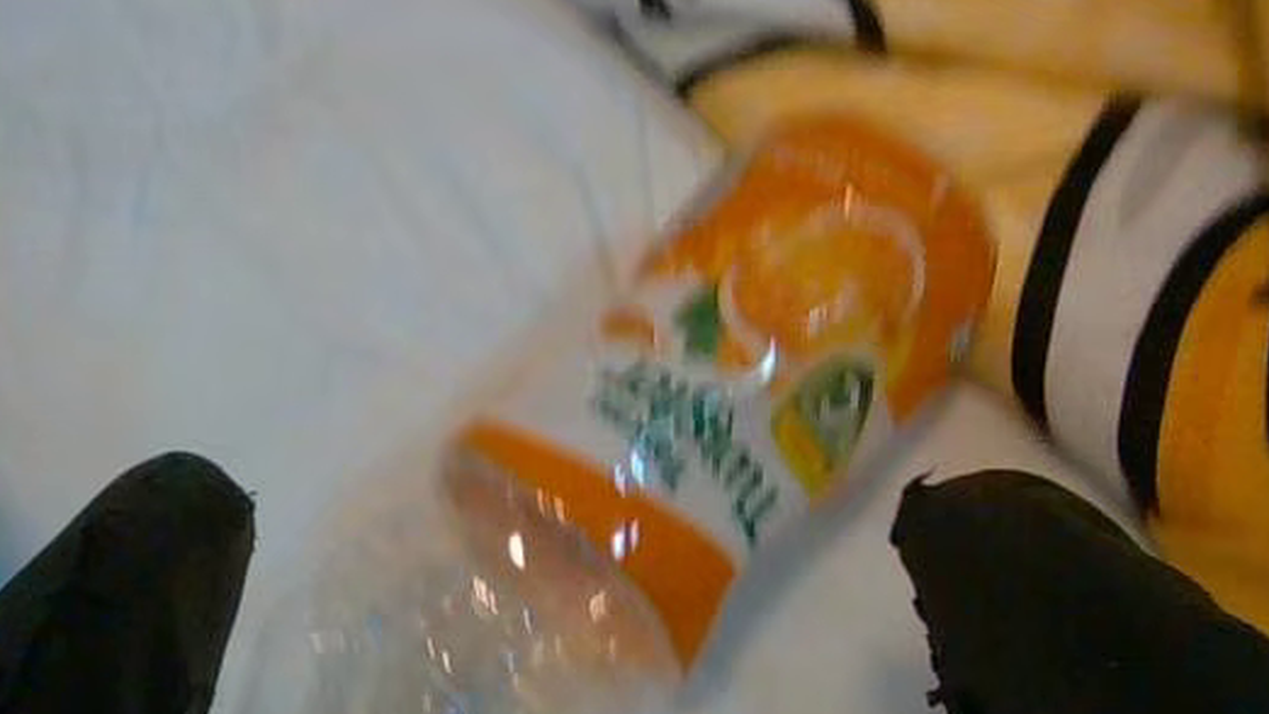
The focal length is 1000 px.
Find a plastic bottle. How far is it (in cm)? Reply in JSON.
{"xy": [458, 700], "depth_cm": 16.5}
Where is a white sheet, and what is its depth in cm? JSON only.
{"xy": [193, 142], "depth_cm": 24.9}
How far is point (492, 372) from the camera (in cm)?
21.1
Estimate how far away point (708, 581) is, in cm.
14.7
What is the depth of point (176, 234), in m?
0.234
